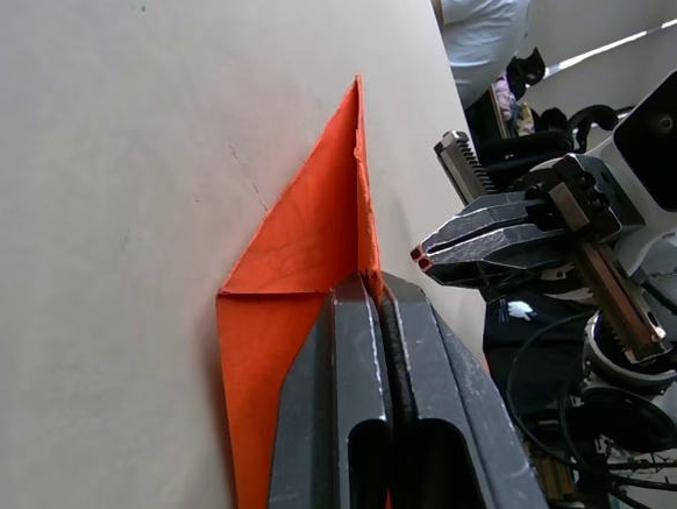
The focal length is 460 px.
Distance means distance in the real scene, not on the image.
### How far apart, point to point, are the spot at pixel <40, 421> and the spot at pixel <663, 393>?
My estimate is 0.367 metres.

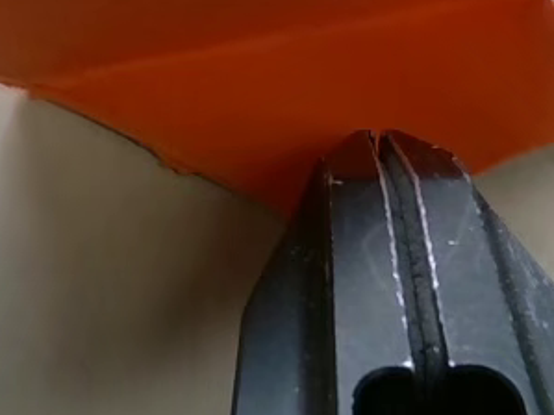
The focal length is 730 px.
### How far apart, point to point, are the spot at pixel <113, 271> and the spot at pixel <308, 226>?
My estimate is 0.028 metres.

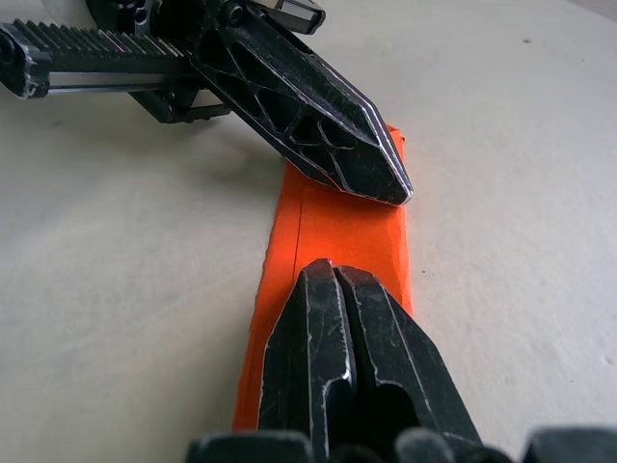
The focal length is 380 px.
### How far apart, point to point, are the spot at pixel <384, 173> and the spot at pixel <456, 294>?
My estimate is 0.038 metres.

